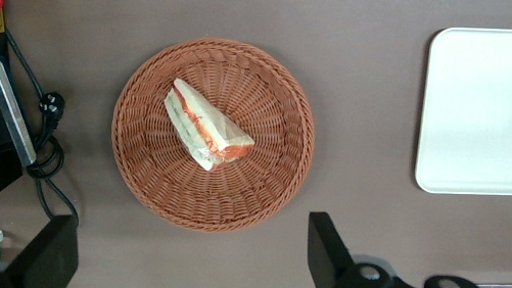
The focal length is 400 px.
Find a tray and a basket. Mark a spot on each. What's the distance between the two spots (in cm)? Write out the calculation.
Tray: at (476, 111), depth: about 62.1 cm
Basket: at (267, 92), depth: about 60.3 cm
Difference across the image: about 33.3 cm
Depth difference = 62.1 - 60.3 = 1.8 cm
Distance = sqrt(difference across the image^2 + depth difference^2) = sqrt(33.3^2 + 1.8^2) = 33.3 cm
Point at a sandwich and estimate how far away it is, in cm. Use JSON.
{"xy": [205, 127], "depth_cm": 52.2}
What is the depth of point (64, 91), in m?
0.62
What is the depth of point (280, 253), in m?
0.67
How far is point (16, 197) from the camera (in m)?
0.66
